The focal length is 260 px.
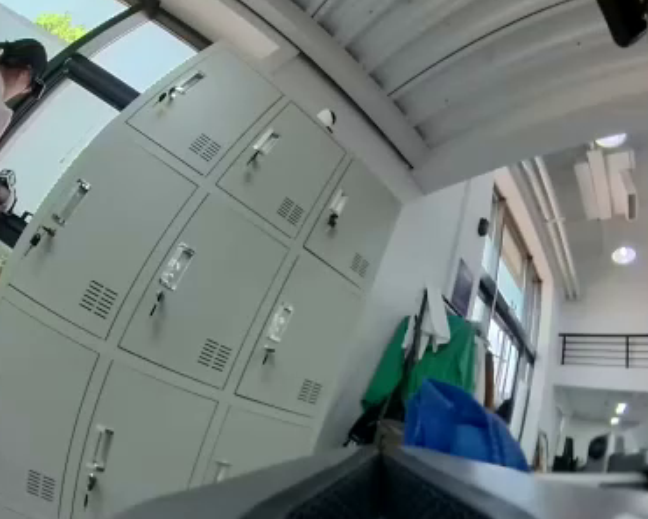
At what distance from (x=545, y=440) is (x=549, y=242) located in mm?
3925

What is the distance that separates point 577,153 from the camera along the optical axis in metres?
3.003

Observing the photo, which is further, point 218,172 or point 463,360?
point 463,360

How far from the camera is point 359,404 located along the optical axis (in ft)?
4.210

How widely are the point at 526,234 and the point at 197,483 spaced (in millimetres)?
5459

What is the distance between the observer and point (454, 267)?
2043 millimetres

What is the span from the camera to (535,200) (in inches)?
145.64

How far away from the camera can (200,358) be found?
58.4 cm

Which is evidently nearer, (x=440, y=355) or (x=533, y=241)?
(x=440, y=355)

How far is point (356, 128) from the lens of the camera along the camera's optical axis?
170.2 centimetres

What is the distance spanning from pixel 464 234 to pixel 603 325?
4.732 m

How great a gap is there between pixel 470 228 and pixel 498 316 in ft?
5.583

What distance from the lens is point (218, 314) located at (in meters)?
0.631

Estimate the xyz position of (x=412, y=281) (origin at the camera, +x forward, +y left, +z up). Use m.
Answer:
(1.725, -0.597, -0.138)

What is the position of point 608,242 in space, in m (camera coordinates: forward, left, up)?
(3.392, -5.309, 0.639)

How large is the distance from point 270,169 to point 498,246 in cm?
360.6

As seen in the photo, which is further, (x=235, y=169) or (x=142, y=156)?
(x=235, y=169)

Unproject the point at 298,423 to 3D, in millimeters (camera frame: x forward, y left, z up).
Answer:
(666, 87, -461)

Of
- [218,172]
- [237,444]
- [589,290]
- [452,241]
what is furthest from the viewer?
[589,290]

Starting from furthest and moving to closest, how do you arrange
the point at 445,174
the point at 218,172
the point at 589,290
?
the point at 589,290 → the point at 445,174 → the point at 218,172

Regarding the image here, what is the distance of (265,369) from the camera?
658mm

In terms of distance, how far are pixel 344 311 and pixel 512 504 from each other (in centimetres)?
80.2

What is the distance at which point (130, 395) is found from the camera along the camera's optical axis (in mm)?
481
